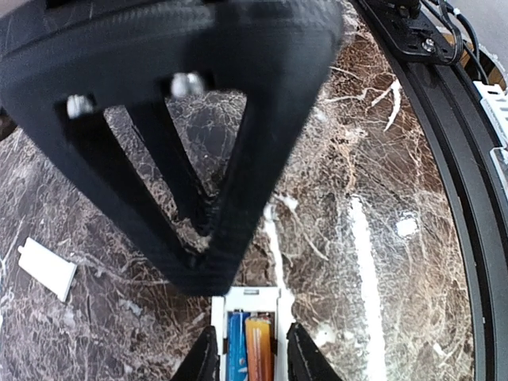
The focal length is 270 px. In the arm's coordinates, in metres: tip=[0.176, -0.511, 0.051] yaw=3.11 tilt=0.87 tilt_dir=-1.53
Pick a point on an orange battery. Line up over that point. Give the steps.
Orange battery: at (259, 357)
Going straight down, the gripper lands at: (256, 333)
Offset right in the image ≈ 0.001 m
Offset up in the image ≈ -0.011 m
Image right, in the arm's axes = (cos(yaw), sin(yaw)) = (cos(3.11), sin(3.11)) = (-1.000, 0.032)
Image up, in the arm's axes = (-sin(yaw), cos(yaw)) = (-0.032, -1.000)
Move = offset right × image right + offset up × image up = 0.001 × (-1.000, 0.032) + (-0.011) × (-0.032, -1.000) = (-0.001, 0.011) m
New position = tip + move = (0.176, -0.511) + (-0.001, 0.011) = (0.175, -0.500) m
Length of the move = √((-0.001)² + 0.011²) = 0.011 m
Lined up already (within 0.02 m)? 0.011 < 0.02, so yes
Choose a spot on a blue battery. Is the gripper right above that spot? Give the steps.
Blue battery: at (236, 349)
Going straight down, the gripper lands at: (256, 333)
Offset right in the image ≈ -0.009 m
Offset up in the image ≈ -0.008 m
Image right, in the arm's axes = (cos(yaw), sin(yaw)) = (cos(3.11), sin(3.11)) = (-1.000, 0.032)
Image up, in the arm's axes = (-sin(yaw), cos(yaw)) = (-0.032, -1.000)
Move = offset right × image right + offset up × image up = -0.009 × (-1.000, 0.032) + (-0.008) × (-0.032, -1.000) = (0.009, 0.008) m
New position = tip + move = (0.176, -0.511) + (0.009, 0.008) = (0.185, -0.503) m
Length of the move = √(0.009² + 0.008²) = 0.012 m
Lined up (within 0.02 m)? 0.012 < 0.02, so yes
